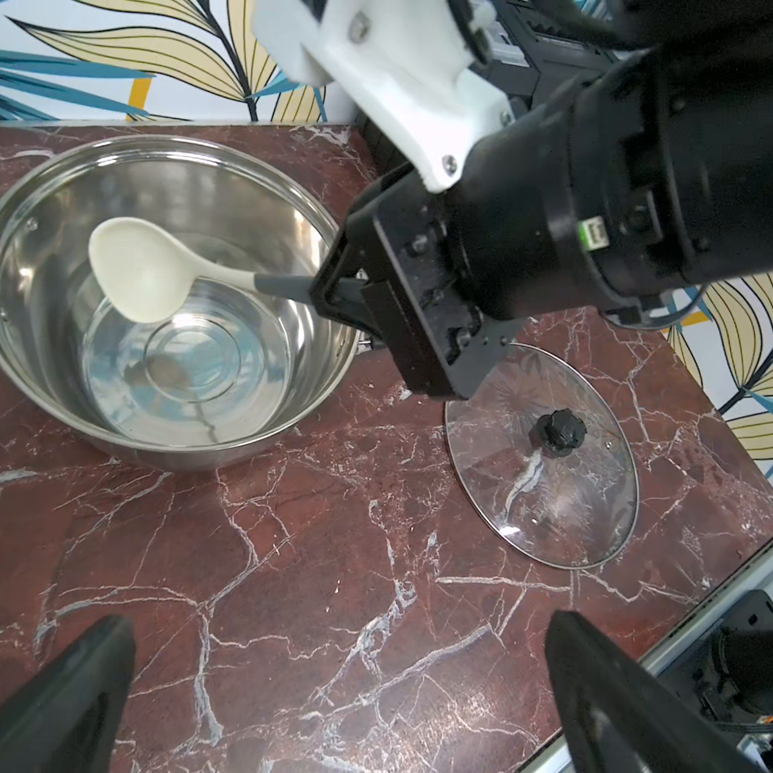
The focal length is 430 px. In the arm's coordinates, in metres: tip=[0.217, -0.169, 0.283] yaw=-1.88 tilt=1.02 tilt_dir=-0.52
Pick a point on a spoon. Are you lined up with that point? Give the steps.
Spoon: pixel (144, 267)
Where the gripper would land if lowered straight down: (222, 642)
Error right in the picture ≈ -0.098 m
Error up in the picture ≈ 0.238 m
Picture right, in the arm's axes = (cos(yaw), sin(yaw)) = (cos(-1.88), sin(-1.88)) = (-0.304, -0.953)
Picture up, in the arm's axes = (-sin(yaw), cos(yaw)) = (0.953, -0.304)
Move = error right × picture right + error up × picture up = -0.098 × (-0.304, -0.953) + 0.238 × (0.953, -0.304) = (0.257, 0.021) m
New position = tip + move = (0.217, -0.169) + (0.257, 0.021) = (0.474, -0.148) m
Length of the move = √(0.257² + 0.021²) = 0.258 m
Lined up (within 0.02 m)? 0.258 ≥ 0.02, so no
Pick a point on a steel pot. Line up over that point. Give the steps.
Steel pot: pixel (183, 393)
Where the gripper would land if lowered straight down: (222, 642)
Error right in the picture ≈ -0.059 m
Error up in the picture ≈ 0.185 m
Picture right, in the arm's axes = (cos(yaw), sin(yaw)) = (cos(-1.88), sin(-1.88)) = (-0.304, -0.953)
Picture up, in the arm's axes = (-sin(yaw), cos(yaw)) = (0.953, -0.304)
Move = error right × picture right + error up × picture up = -0.059 × (-0.304, -0.953) + 0.185 × (0.953, -0.304) = (0.194, 0.000) m
New position = tip + move = (0.217, -0.169) + (0.194, 0.000) = (0.411, -0.169) m
Length of the move = √(0.194² + 0.000²) = 0.194 m
Lined up before the move (within 0.02 m)? 0.194 ≥ 0.02, so no
